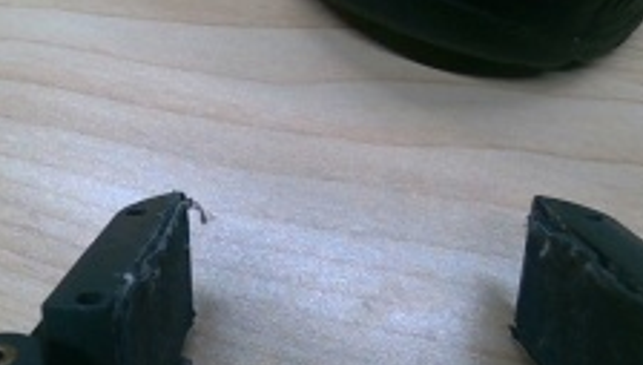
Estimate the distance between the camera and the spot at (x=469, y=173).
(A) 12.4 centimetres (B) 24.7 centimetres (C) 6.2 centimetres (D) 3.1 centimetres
A

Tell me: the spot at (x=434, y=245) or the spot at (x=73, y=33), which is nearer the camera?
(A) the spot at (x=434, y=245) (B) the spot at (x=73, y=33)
A

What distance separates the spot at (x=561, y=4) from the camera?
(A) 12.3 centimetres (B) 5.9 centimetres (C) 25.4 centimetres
A

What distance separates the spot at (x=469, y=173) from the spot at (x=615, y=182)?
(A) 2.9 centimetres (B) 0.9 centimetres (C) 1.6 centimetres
A

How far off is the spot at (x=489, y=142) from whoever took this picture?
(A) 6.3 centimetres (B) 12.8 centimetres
B

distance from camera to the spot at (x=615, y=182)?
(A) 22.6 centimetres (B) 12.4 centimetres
B

